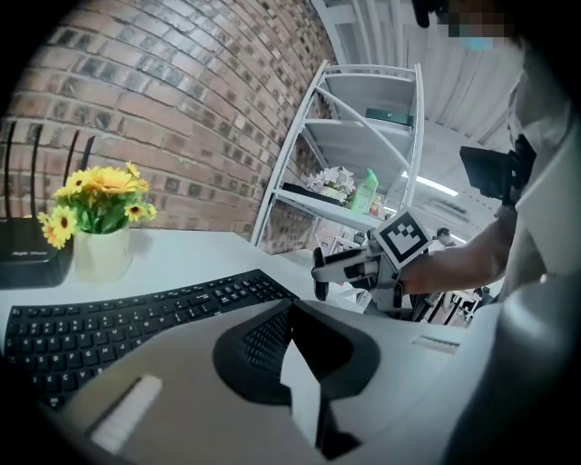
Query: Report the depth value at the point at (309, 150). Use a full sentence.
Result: Looking through the camera, the point at (309, 150) is about 0.884 m away.
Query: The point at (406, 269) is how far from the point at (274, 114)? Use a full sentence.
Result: Between the point at (274, 114) and the point at (406, 269), the distance is 0.758 m.
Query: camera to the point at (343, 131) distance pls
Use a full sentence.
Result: The depth of the point at (343, 131) is 0.586 m.
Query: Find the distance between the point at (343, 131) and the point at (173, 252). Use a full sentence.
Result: The 3D distance between the point at (343, 131) and the point at (173, 252) comes to 0.859 m.
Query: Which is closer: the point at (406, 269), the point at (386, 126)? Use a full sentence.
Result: In the depth comparison of the point at (406, 269) and the point at (386, 126), the closer one is the point at (406, 269).
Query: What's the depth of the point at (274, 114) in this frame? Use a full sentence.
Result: The point at (274, 114) lies at roughly 0.534 m from the camera.
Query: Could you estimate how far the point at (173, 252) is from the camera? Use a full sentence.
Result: From where the picture was taken, the point at (173, 252) is about 0.280 m away.
